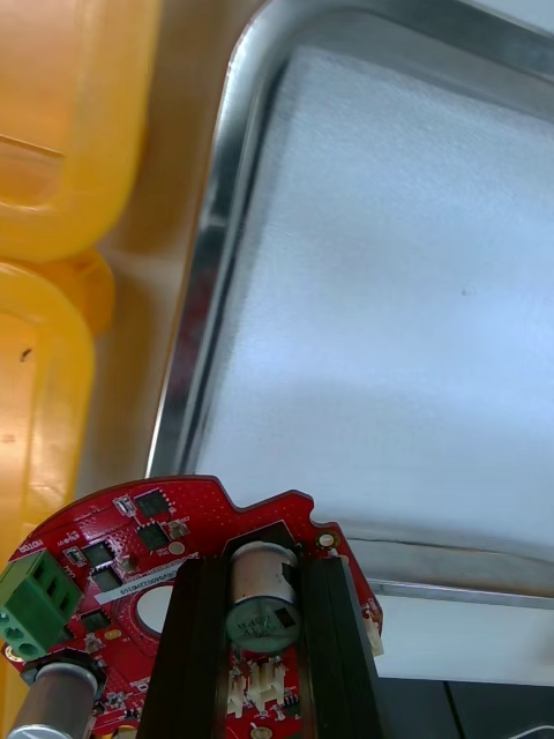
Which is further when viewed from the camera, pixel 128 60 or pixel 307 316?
pixel 307 316

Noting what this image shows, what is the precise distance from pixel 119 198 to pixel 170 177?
68 millimetres

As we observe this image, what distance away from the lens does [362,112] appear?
167mm

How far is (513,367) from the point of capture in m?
0.23

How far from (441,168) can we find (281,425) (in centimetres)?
13.5

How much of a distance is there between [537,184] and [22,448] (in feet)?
0.85

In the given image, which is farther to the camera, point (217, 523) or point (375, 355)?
point (375, 355)

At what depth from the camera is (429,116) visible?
0.17 meters

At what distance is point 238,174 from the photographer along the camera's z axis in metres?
0.15

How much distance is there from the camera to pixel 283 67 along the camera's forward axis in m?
0.15

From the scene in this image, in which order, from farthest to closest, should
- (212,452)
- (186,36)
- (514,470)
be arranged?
(514,470), (212,452), (186,36)

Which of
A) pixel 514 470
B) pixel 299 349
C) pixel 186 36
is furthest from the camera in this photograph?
pixel 514 470

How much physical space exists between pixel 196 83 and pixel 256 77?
1.37 inches

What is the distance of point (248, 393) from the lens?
21.7cm

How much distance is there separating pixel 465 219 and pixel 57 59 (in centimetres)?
16.5

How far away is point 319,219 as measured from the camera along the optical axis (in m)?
0.18

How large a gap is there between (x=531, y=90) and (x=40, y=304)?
0.559ft

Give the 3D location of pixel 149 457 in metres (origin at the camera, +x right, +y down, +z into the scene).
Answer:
(-0.051, 0.043, 0.197)

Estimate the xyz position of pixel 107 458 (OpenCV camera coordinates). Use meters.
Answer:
(-0.079, 0.050, 0.227)

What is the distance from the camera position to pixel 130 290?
19.1cm

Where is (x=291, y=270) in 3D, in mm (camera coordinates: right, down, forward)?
(11, -37, 192)

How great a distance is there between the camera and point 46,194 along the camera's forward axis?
0.364ft

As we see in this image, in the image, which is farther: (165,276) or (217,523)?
(165,276)
